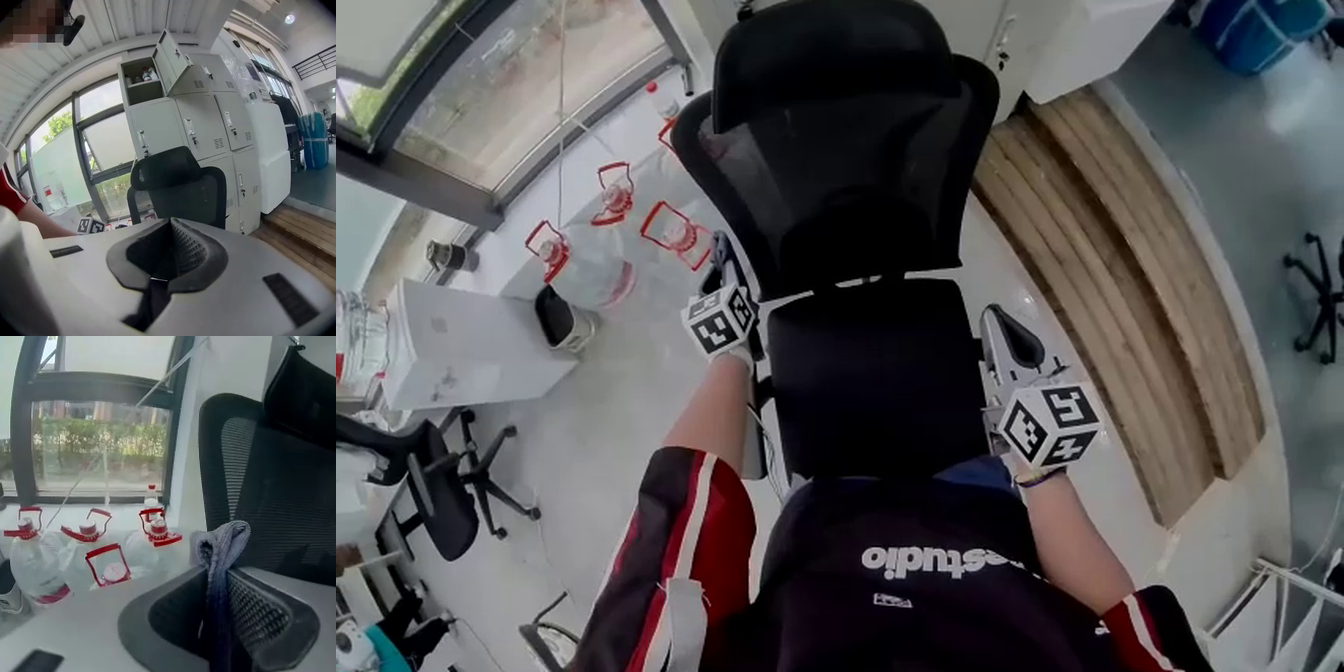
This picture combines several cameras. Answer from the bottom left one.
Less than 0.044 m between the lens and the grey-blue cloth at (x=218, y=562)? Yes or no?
No.
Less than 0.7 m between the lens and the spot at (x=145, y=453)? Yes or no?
No.
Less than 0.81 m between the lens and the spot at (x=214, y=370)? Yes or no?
Yes.
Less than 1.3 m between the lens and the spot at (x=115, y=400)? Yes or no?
Yes.
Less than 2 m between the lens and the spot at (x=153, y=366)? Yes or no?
Yes.
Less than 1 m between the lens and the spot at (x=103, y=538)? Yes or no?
Yes.
